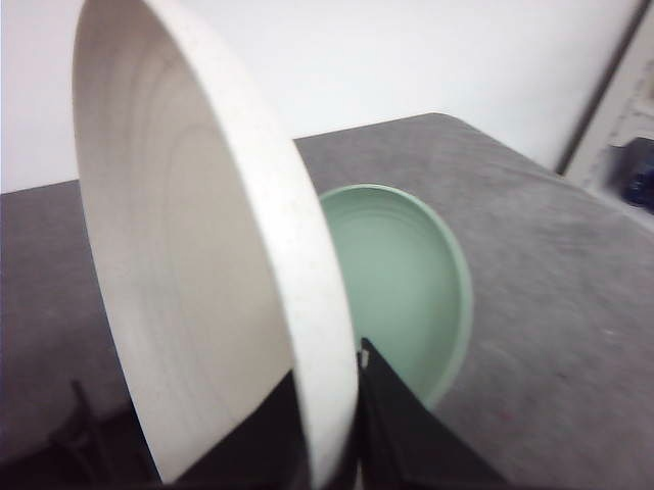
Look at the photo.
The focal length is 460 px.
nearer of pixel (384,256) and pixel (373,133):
pixel (384,256)
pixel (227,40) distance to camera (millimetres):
645
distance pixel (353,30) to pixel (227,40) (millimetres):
210
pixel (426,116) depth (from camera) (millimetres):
978
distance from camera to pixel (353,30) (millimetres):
742
